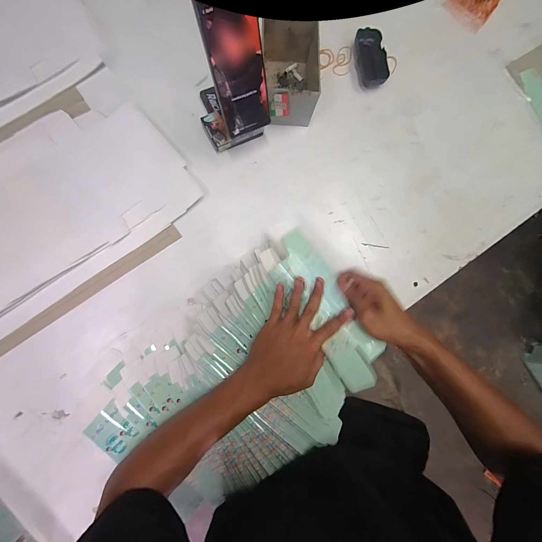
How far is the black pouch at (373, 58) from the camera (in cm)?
49.4
